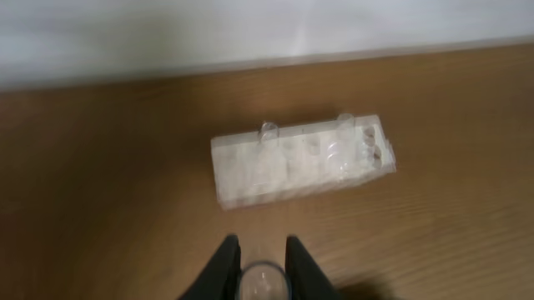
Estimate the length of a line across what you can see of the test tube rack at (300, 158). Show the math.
Physical size: about 18.2 cm
Opposite edges: (214, 172), (387, 139)
Apparent size = sqrt((387 - 214)^2 + (172 - 139)^2) = 176 px
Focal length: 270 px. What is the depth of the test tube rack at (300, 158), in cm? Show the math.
Distance from the camera = focal length * physical size / apparent size = 270 * 18.2 / 176 = 27.9 cm
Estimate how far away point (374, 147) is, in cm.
28.0
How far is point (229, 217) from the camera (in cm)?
33.4
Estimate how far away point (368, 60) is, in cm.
41.9
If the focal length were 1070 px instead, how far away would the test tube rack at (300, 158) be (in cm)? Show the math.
Distance from the camera = focal length * physical size / apparent size = 1070 * 18.2 / 176 = 110.6 cm
